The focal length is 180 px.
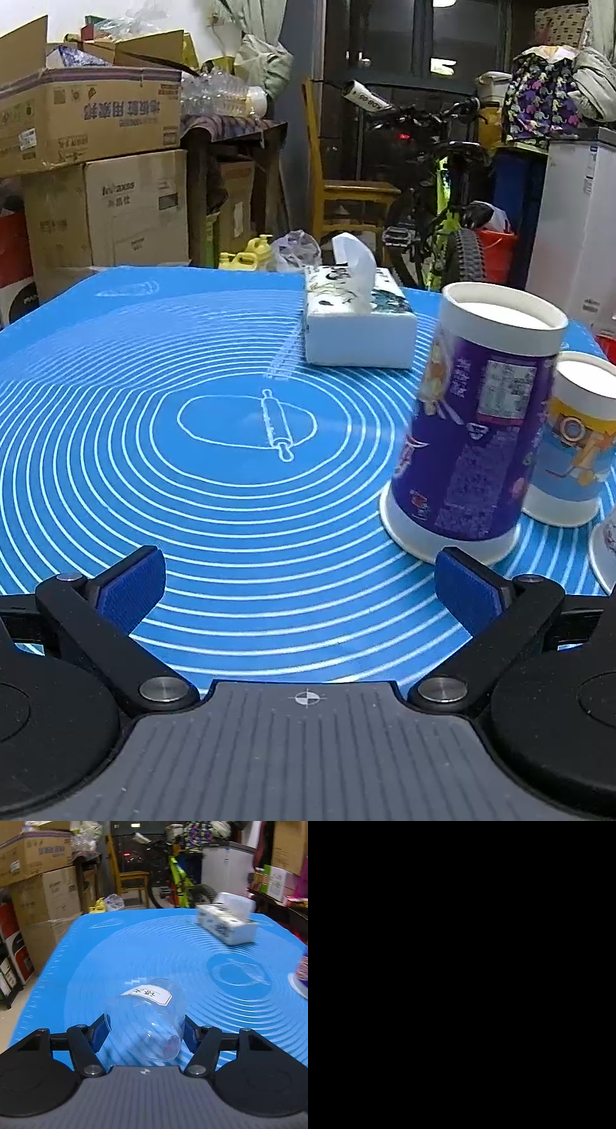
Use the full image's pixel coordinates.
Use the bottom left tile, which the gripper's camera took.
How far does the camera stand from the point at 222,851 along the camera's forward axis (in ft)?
3.760

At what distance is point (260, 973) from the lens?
0.888 ft

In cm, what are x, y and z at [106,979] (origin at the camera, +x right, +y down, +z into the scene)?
(-7.0, 0.6, 25.6)

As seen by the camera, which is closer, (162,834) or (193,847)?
(193,847)

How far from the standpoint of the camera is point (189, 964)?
0.288 meters

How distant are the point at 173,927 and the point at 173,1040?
0.325 metres

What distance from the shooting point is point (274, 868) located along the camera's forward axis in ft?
2.479

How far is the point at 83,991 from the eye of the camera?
234 millimetres

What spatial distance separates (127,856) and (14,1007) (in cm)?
271.9

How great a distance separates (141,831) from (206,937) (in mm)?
2891

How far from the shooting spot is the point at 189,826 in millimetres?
1456

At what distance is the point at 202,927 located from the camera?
411 mm

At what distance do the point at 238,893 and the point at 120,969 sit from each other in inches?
56.00

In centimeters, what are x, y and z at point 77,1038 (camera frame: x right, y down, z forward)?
(-3.9, 3.3, 8.2)

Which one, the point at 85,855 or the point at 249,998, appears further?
the point at 85,855

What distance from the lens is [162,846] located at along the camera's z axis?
1.134 m

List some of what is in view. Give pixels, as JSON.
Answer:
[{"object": "clear plastic cup", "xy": [145, 1018]}]
